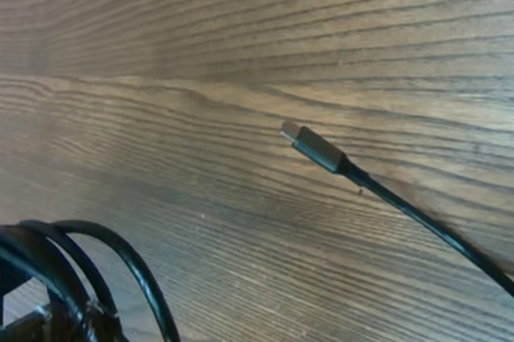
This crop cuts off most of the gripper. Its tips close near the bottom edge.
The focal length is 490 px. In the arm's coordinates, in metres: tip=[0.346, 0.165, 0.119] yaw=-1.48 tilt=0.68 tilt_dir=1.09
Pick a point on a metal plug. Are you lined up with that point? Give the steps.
Metal plug: pixel (311, 145)
Where the gripper would land, going straight down: (504, 219)
Error right in the image: about -0.098 m
Error up in the image: about 0.026 m
Image right, in the arm's axes = (cos(yaw), sin(yaw)) = (cos(-1.48), sin(-1.48)) = (0.091, -0.996)
Image up, in the arm's axes = (-sin(yaw), cos(yaw)) = (0.996, 0.091)
Move = error right * image right + error up * image up = -0.098 * (0.091, -0.996) + 0.026 * (0.996, 0.091) = (0.017, 0.100) m
New position = tip + move = (0.346, 0.165) + (0.017, 0.100) = (0.363, 0.265) m
Distance to move = sqrt(0.017^2 + 0.100^2) = 0.101 m
Lined up (within 0.02 m)? 0.101 >= 0.02, so no
